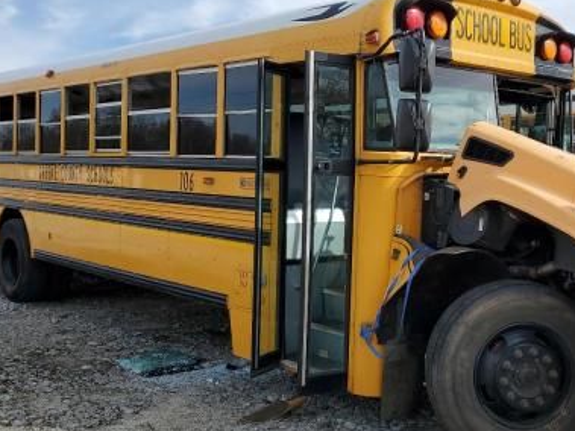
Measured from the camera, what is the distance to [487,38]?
4432mm

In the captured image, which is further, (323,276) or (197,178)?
(197,178)

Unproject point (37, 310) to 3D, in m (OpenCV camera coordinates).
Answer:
(-2.38, 0.91, 7.82)

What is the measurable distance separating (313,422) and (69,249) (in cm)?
362

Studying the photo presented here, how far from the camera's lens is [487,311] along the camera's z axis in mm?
3582

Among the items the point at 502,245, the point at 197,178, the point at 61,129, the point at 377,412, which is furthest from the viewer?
the point at 61,129

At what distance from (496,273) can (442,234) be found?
0.34m

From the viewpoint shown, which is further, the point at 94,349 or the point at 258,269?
the point at 94,349

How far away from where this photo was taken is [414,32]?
3728mm

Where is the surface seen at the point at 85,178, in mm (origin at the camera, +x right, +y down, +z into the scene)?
(-1662, -305, 6788)

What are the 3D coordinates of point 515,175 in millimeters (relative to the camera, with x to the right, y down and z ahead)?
(1067, -190, 3686)

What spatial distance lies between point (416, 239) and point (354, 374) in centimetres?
79

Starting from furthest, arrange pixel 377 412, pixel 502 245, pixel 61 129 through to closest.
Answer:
1. pixel 61 129
2. pixel 377 412
3. pixel 502 245

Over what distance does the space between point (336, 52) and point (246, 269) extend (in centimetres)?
145

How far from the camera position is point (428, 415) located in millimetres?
4403

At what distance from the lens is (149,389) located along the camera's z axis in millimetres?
5177

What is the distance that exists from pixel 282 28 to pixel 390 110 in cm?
103

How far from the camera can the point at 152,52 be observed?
5.95 meters

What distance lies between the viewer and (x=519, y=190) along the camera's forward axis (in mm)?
3610

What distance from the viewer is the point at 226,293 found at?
5130mm

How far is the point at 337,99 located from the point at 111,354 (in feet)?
9.58

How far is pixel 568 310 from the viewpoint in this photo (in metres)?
3.51

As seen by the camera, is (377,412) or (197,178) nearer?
(377,412)
